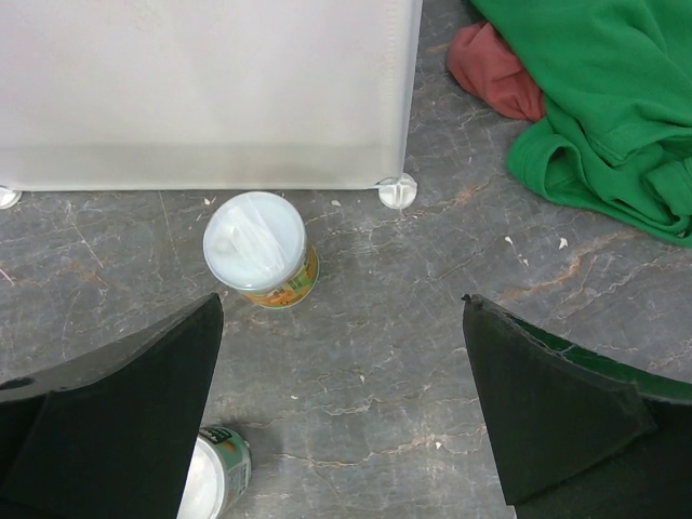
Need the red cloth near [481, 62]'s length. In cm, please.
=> ~10.8 cm
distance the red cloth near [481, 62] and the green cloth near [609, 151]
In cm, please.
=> ~13.7 cm
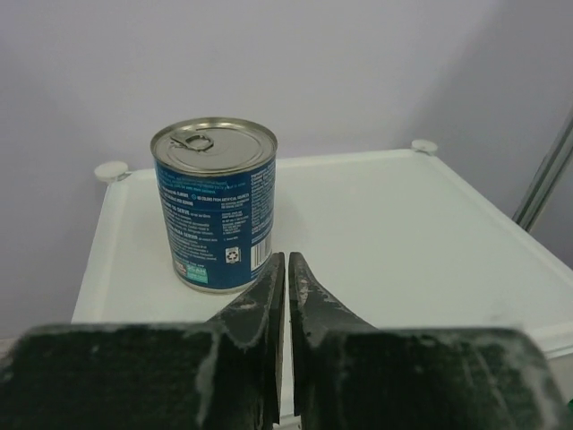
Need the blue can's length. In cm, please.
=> ~13.7 cm
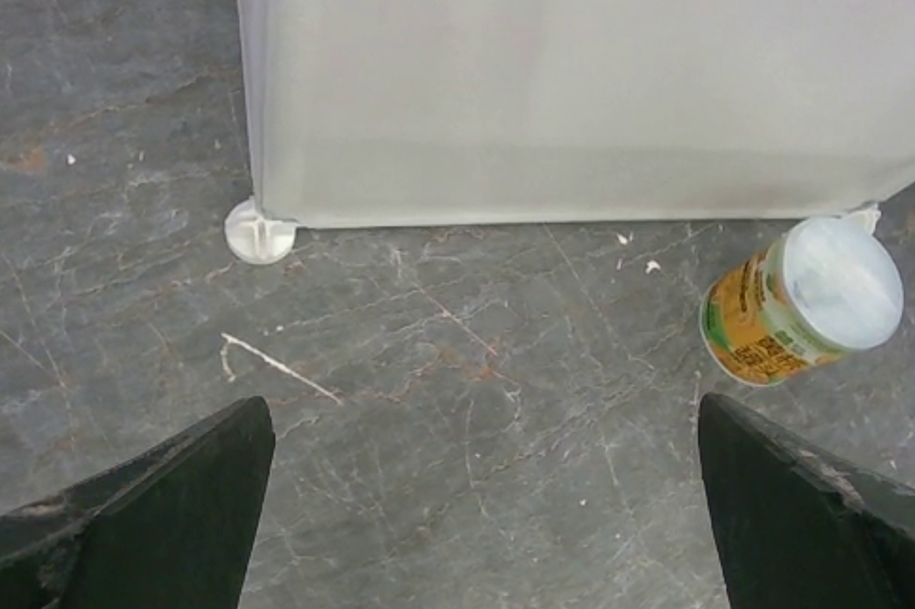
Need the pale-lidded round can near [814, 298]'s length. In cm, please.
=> ~11.1 cm
